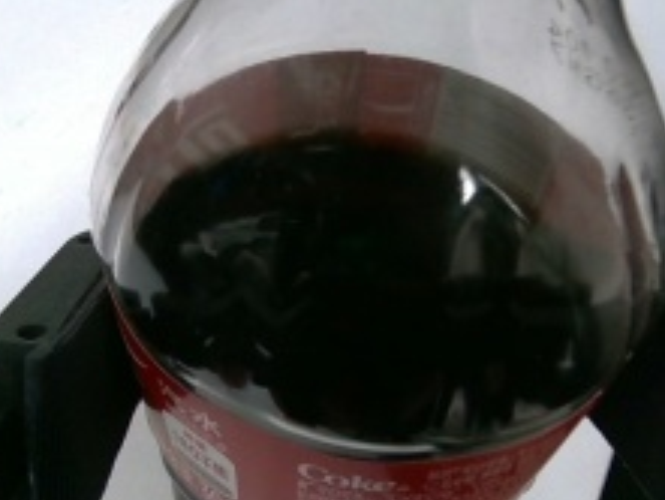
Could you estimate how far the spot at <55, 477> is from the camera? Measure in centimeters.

about 7.6 centimeters

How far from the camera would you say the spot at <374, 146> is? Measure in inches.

about 2.6 inches

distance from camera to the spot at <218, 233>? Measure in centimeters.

about 6.7 centimeters

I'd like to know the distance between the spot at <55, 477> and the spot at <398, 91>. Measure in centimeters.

about 5.9 centimeters

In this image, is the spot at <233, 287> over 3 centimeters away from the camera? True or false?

true

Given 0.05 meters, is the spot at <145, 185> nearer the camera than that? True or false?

false

